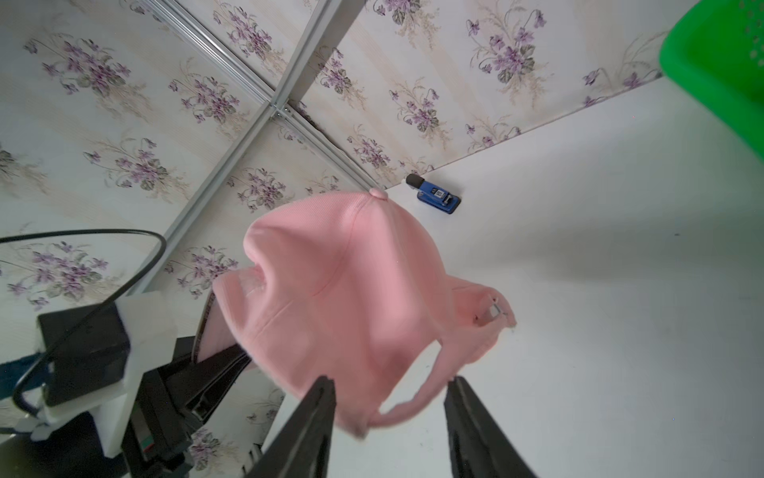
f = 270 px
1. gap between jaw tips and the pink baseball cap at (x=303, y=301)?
~64 millimeters
